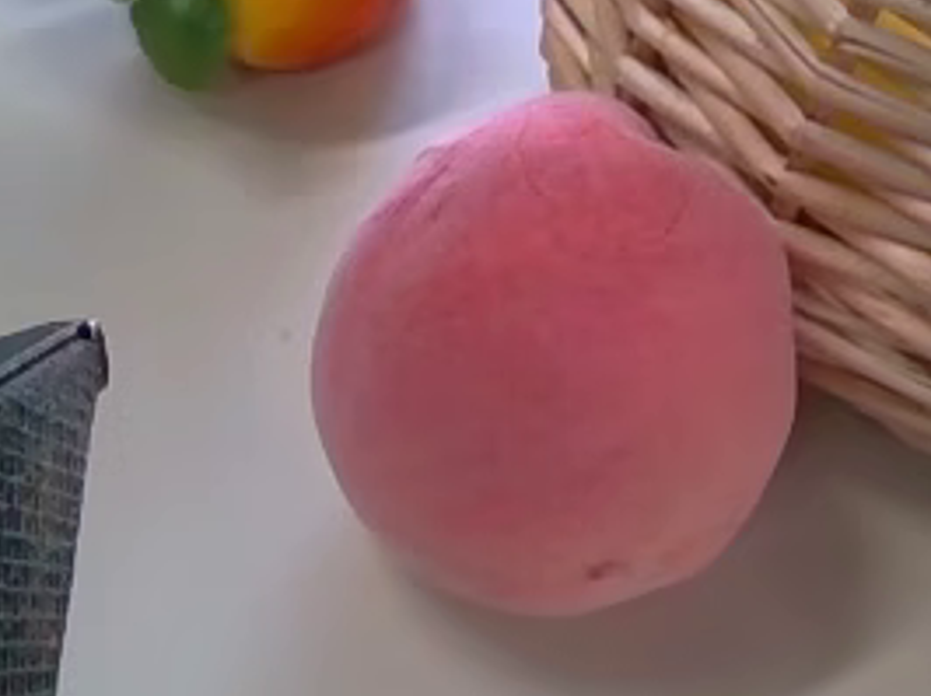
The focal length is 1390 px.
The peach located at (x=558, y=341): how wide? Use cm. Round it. Close to 7 cm.
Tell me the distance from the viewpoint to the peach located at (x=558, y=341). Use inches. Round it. 7 in.
